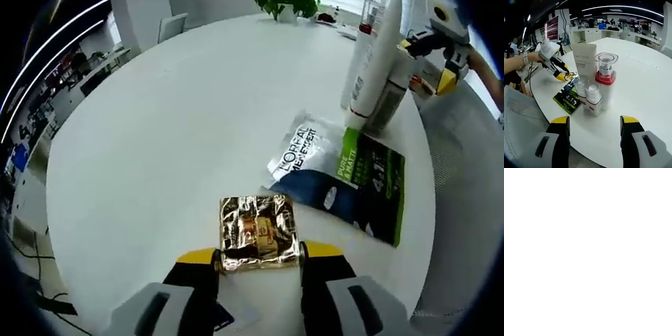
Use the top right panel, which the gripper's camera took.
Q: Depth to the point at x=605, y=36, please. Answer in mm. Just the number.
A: 2271
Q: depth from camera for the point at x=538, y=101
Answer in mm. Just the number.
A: 276
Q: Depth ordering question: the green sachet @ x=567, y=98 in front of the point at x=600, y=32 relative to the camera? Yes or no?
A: yes
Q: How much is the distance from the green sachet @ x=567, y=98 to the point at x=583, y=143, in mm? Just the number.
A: 164
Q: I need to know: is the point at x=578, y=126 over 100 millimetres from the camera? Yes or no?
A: yes
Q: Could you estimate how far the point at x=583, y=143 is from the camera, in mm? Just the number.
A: 155
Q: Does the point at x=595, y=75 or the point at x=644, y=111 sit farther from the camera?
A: point at x=644, y=111
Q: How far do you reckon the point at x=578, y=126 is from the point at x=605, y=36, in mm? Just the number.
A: 2876
